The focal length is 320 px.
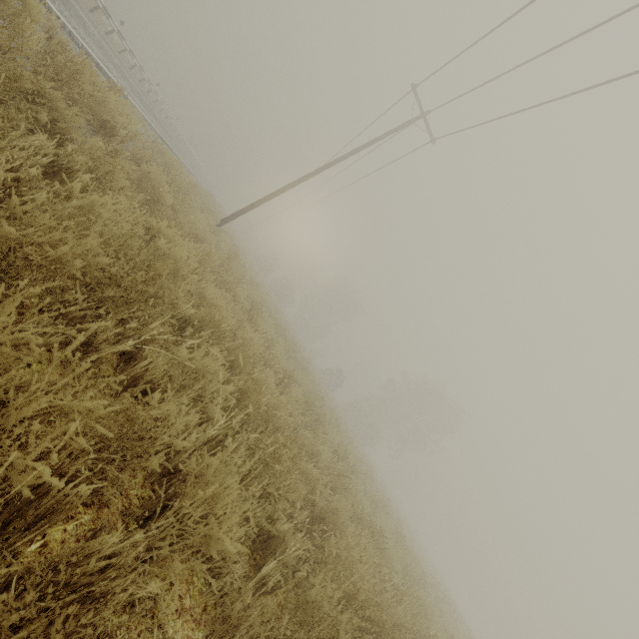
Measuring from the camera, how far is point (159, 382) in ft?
7.72

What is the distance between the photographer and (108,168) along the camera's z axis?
3270 mm

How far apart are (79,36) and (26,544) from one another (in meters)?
11.2

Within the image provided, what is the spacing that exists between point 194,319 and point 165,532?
2483 millimetres

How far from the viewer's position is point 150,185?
5.06 m

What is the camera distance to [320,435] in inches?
276

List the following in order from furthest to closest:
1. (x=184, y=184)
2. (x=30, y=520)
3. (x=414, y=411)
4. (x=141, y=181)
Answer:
(x=414, y=411) > (x=184, y=184) > (x=141, y=181) > (x=30, y=520)

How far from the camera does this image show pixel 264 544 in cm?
283

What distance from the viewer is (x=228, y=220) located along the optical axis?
50.1 feet

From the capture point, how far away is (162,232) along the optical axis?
4020mm

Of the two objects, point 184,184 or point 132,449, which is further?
point 184,184

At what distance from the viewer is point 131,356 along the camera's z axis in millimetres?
2467

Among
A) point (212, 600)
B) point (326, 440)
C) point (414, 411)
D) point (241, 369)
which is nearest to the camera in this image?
point (212, 600)

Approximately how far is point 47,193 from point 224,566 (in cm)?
294

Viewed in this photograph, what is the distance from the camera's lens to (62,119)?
330 cm

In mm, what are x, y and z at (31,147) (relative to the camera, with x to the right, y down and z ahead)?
(-2180, -1303, 2418)

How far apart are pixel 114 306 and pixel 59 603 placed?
172 cm

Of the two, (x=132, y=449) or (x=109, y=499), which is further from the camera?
(x=109, y=499)

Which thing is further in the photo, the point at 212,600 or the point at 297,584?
the point at 297,584

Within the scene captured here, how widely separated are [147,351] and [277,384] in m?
5.01

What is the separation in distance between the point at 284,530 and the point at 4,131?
11.9 feet
